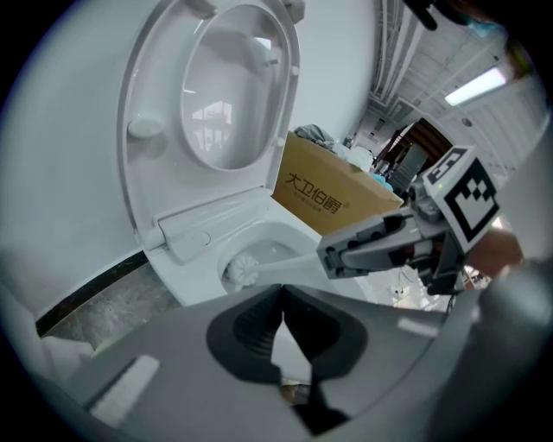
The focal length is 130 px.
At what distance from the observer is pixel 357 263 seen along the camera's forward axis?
0.141 m

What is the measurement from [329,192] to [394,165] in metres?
3.598

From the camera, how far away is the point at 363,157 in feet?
1.721

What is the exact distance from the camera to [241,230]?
0.299 m

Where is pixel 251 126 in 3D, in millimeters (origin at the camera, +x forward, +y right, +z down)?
(283, -74, -237)

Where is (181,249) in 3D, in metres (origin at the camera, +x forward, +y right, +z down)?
(0.184, -0.165, 0.049)

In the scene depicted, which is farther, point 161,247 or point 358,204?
point 358,204

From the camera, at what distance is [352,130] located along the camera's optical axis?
2.892 metres

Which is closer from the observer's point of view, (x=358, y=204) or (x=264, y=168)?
(x=264, y=168)

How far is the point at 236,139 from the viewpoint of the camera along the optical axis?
0.280 metres

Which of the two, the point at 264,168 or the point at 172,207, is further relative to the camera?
the point at 264,168

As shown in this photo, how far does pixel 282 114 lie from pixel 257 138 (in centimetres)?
9.7

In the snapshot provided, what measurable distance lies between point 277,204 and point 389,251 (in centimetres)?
35.2

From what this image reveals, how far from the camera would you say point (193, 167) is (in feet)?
0.583

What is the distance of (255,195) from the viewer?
1.201ft

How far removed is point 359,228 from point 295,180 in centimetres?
62.3

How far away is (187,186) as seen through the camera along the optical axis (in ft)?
0.621
